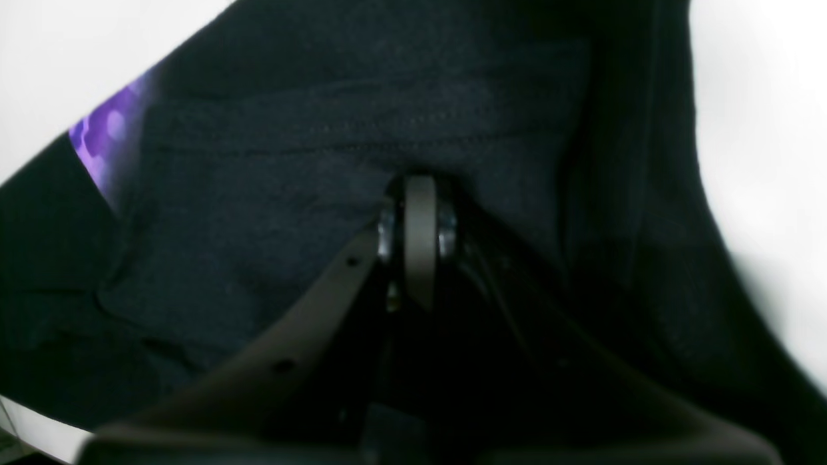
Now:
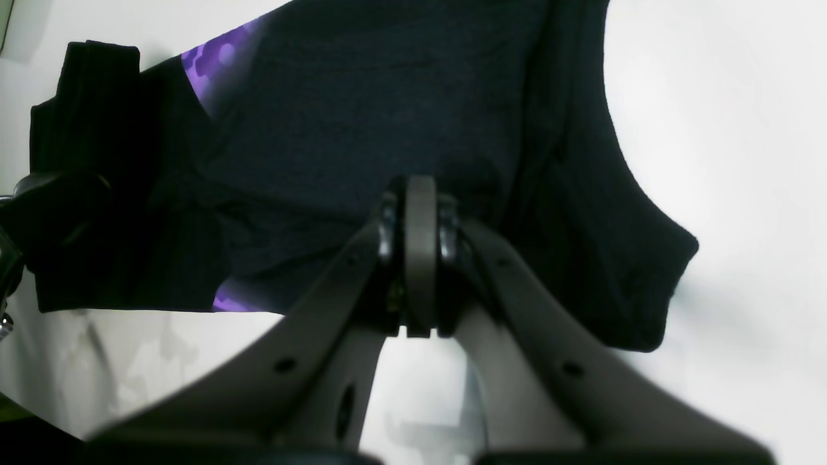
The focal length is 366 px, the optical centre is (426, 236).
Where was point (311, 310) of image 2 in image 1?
on the gripper
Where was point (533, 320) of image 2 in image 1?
on the gripper
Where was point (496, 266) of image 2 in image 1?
on the gripper
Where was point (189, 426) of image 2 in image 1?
on the gripper
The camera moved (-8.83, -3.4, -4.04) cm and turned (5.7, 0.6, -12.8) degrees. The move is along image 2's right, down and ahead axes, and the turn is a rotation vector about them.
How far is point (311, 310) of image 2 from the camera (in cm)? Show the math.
In image 1: it moves with the camera, so can't triangulate
Depth by eye ≈ 7.1 cm
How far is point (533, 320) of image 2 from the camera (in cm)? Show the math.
In image 1: it moves with the camera, so can't triangulate
Depth by eye ≈ 6.8 cm
